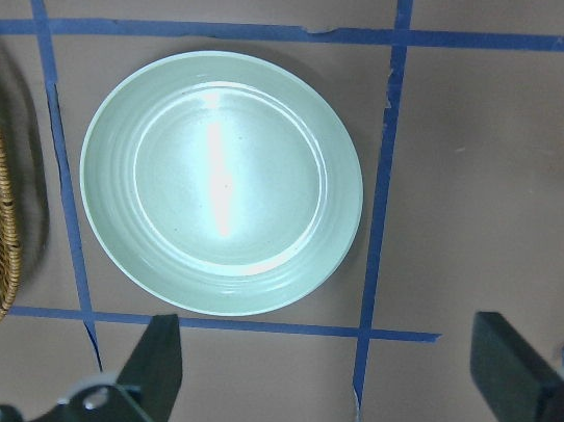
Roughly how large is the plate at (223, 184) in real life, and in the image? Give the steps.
True size ≈ 19.7 cm
Opposite edges: (80, 183), (361, 183)
Size in pixels = 361 − 80 = 281 px
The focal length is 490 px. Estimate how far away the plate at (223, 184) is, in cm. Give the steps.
Depth = focal length × true size / size in pixels = 490 × 19.7 / 281 = 34.4 cm
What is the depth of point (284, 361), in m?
0.426
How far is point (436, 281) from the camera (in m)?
0.384
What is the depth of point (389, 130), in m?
0.338
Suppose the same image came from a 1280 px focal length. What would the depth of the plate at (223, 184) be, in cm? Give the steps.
Depth = focal length × true size / size in pixels = 1280 × 19.7 / 281 = 89.7 cm
